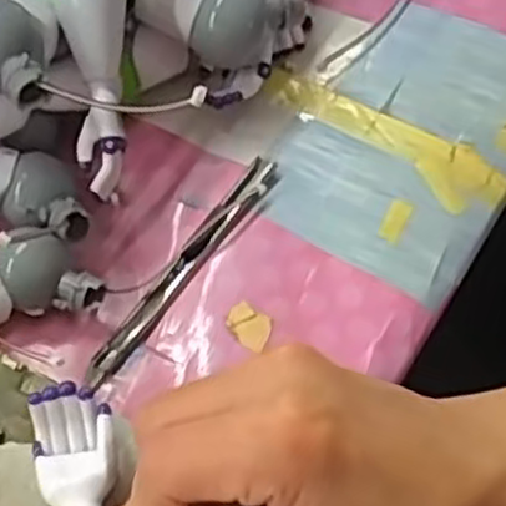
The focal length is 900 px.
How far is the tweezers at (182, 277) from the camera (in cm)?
39.7
